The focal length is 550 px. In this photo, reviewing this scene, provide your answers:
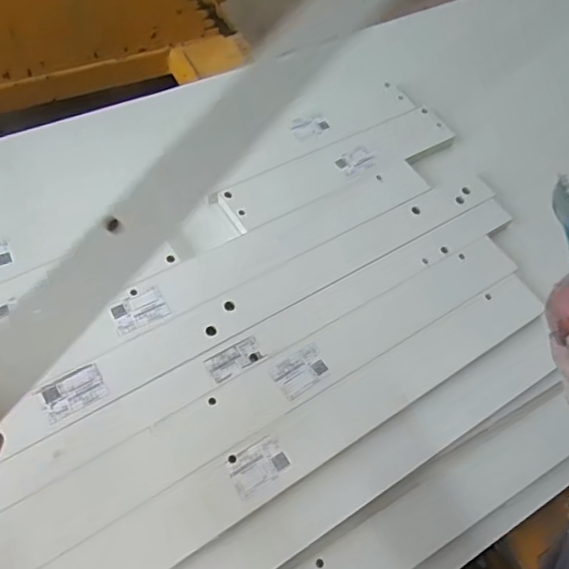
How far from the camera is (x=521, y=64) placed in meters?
1.22

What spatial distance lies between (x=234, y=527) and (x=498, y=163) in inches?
46.11

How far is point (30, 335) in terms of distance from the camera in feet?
1.10

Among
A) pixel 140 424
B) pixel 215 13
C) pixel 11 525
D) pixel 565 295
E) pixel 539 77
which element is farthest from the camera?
pixel 539 77

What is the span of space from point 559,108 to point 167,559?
1187mm

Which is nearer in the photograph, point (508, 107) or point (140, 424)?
point (140, 424)

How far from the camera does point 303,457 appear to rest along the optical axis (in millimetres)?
517

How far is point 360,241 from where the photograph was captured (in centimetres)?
66.6

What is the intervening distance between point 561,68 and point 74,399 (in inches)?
45.50

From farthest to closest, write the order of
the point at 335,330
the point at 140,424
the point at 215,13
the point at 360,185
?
1. the point at 215,13
2. the point at 360,185
3. the point at 335,330
4. the point at 140,424

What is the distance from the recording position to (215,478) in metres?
0.51

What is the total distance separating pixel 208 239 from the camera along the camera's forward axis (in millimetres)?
637

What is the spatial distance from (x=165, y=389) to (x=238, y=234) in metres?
0.21

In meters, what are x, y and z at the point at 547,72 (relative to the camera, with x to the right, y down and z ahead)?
(0.570, -0.460, 1.185)

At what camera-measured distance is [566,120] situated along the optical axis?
3.900ft

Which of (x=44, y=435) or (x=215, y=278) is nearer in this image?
(x=44, y=435)

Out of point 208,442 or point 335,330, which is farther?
point 335,330

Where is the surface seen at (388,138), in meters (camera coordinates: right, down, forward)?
(0.141, -0.198, 0.739)

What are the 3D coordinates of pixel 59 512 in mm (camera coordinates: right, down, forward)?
(-195, 198, 472)

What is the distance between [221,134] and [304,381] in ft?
1.20

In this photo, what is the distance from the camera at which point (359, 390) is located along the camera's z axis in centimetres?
55.4

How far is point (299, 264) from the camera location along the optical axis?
64.0 centimetres
